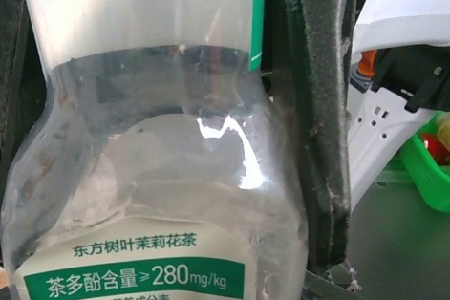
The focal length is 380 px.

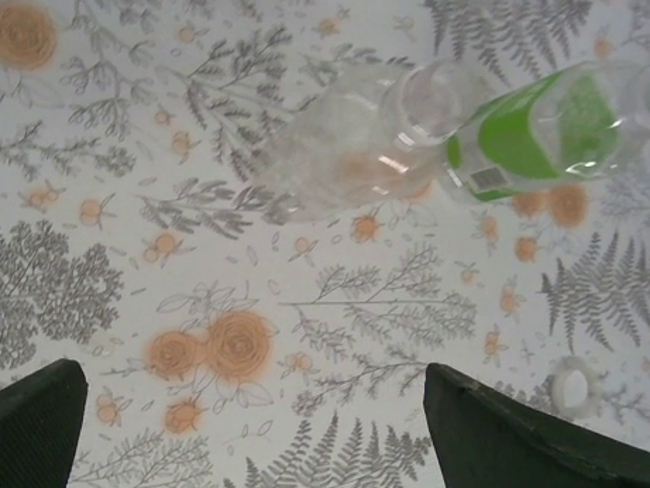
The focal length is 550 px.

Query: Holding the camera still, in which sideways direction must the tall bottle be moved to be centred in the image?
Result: left
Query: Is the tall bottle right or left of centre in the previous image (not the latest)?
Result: left
